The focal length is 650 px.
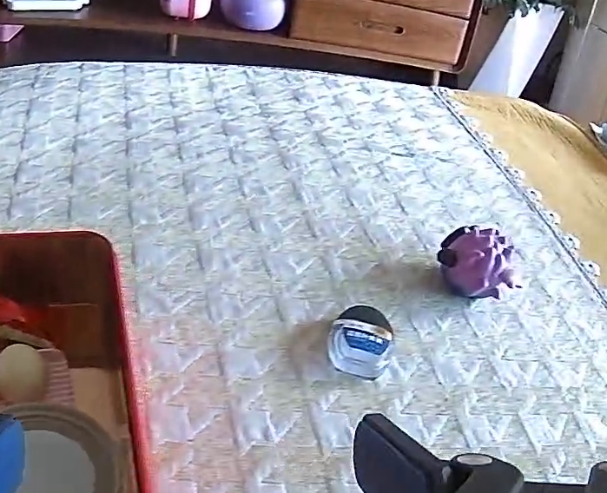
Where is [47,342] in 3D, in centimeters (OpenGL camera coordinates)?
(-13.4, -5.1, -32.1)

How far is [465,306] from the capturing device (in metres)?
0.443

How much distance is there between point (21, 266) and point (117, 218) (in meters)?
0.122

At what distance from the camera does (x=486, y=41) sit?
1.813 metres

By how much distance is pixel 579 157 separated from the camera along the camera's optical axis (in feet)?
2.298

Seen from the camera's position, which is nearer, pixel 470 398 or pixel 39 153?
pixel 470 398

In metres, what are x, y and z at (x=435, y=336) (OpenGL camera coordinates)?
(0.086, -0.057, -0.413)

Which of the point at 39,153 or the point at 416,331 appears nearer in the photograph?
the point at 416,331

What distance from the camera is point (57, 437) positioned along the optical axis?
0.870ft

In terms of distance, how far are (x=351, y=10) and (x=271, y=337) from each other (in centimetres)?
149.0

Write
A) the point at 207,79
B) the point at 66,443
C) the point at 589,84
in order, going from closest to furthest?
1. the point at 66,443
2. the point at 207,79
3. the point at 589,84

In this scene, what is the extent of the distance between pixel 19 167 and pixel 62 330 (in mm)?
189

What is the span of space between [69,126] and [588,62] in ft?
5.829

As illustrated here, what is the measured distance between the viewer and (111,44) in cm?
182.5

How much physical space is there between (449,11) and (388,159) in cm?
131.5

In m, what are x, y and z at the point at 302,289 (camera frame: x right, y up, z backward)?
(0.000, -0.028, -0.422)

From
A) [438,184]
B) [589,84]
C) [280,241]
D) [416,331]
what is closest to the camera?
[416,331]

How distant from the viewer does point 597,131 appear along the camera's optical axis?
796 mm

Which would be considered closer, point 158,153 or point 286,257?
point 286,257

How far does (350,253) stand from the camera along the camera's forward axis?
18.23 inches

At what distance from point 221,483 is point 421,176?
0.361 m

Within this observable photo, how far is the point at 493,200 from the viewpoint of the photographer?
0.573 meters

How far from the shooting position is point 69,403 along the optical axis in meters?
0.302
